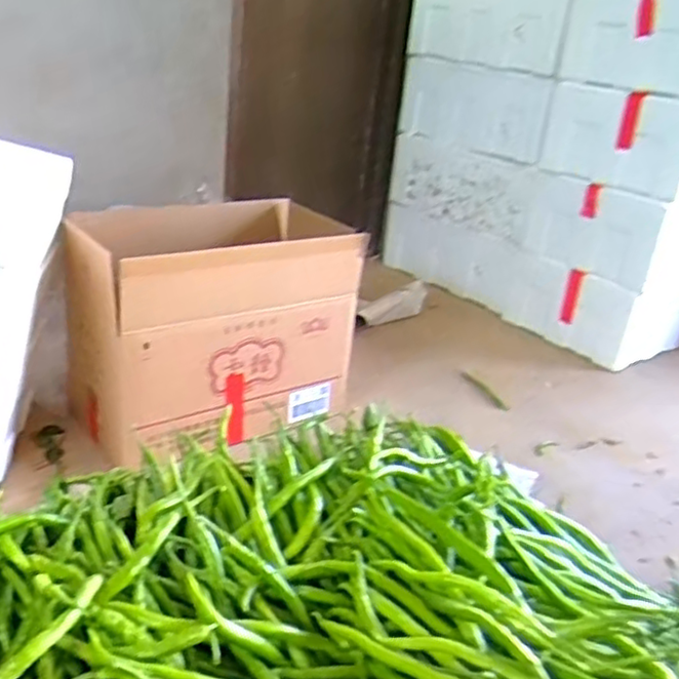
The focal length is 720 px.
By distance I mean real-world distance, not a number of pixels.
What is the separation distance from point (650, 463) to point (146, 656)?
1.365 m

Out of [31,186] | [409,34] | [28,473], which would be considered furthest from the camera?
[409,34]

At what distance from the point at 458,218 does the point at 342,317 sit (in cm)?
85.1

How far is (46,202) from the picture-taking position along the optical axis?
1218 mm

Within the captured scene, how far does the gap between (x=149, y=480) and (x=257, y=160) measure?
1.433m

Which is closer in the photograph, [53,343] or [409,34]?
[53,343]

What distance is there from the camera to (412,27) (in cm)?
215.2

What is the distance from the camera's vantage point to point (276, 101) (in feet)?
7.019

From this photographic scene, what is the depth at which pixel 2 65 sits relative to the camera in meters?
1.608

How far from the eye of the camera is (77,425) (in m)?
1.474

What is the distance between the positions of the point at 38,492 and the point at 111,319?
1.101 feet

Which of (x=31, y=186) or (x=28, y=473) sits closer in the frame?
(x=31, y=186)

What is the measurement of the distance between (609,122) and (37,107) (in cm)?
135.5

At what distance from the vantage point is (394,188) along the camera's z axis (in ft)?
7.790

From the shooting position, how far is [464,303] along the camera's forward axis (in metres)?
2.212

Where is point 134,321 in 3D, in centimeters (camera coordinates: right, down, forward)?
(-35.2, -3.1, 123.2)

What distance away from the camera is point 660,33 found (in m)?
1.573

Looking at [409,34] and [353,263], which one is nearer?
[353,263]

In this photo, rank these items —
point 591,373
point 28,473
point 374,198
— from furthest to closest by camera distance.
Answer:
point 374,198, point 591,373, point 28,473

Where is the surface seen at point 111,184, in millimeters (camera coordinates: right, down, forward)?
(-581, -395, 1823)

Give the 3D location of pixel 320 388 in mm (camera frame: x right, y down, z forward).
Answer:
(-41, 105, 1549)

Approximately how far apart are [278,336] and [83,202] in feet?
2.379

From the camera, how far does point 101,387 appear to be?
4.419 ft
